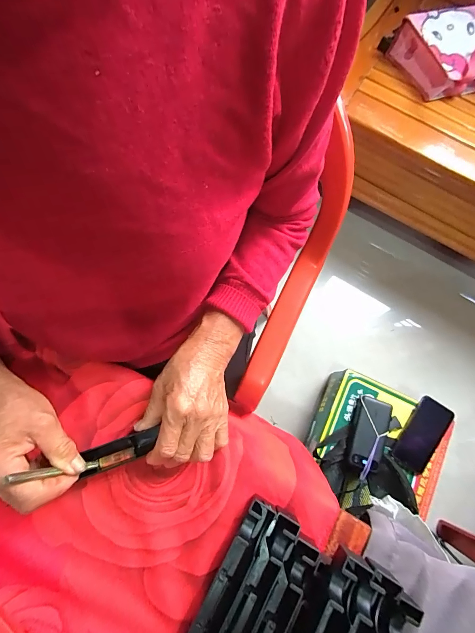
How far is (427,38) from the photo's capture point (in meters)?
0.74

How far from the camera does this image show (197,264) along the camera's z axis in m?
0.25

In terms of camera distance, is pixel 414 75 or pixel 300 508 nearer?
pixel 300 508

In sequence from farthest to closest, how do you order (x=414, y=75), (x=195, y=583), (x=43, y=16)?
(x=414, y=75) > (x=195, y=583) > (x=43, y=16)

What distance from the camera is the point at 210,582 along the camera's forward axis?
30.5 cm

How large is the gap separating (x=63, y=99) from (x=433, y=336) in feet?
3.81

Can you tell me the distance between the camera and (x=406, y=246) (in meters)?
1.09

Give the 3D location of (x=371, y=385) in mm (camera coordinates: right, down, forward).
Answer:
(326, 168, 776)

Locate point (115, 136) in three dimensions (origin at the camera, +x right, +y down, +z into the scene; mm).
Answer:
(-61, -91, 161)

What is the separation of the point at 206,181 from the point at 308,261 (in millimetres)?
237

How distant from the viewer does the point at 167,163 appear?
18.5 centimetres

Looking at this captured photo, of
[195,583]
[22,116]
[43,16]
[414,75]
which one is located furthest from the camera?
[414,75]

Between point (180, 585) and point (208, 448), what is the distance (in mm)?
134

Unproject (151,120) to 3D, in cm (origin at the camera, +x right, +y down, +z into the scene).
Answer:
(-4.4, -10.1, 16.5)

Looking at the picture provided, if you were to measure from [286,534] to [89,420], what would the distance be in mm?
229

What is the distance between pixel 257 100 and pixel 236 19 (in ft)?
0.12

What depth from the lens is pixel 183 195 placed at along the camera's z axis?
206 mm

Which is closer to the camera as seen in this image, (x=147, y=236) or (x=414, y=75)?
(x=147, y=236)

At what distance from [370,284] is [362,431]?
1.960 feet

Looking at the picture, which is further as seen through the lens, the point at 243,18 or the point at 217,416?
the point at 217,416

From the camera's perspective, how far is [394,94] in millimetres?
734

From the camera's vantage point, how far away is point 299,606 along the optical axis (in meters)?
0.28

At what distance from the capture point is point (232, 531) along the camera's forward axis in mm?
319
